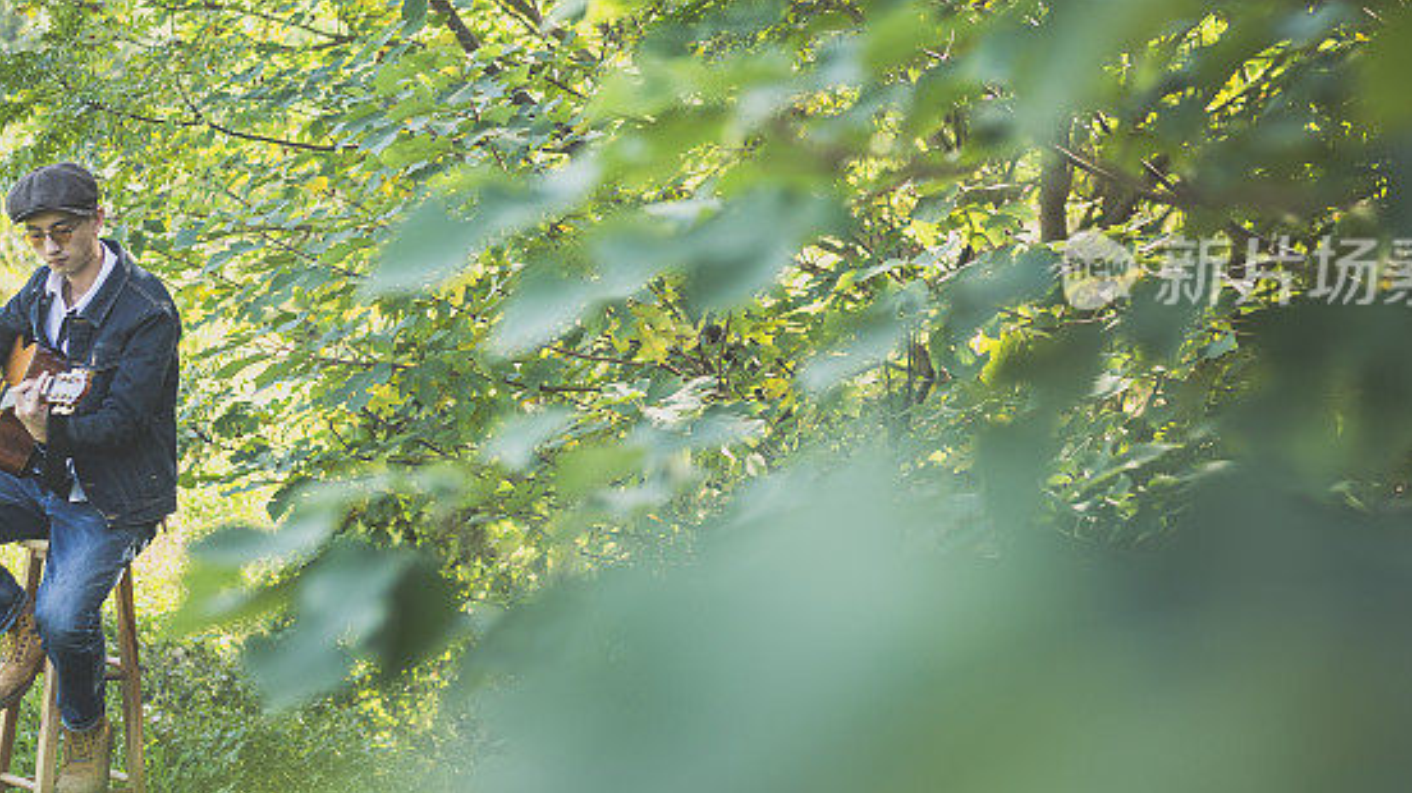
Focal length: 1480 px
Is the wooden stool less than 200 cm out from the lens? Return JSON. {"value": false}
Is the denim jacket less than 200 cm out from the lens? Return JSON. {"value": false}
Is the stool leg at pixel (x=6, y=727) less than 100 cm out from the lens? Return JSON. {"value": false}
